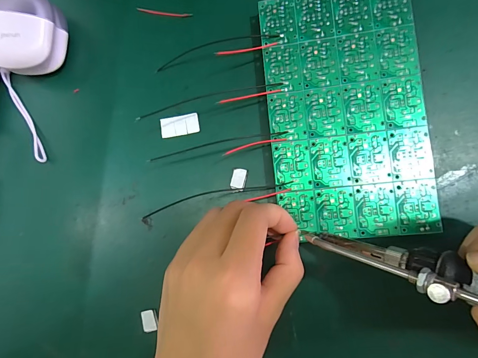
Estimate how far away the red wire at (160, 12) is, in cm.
24.6
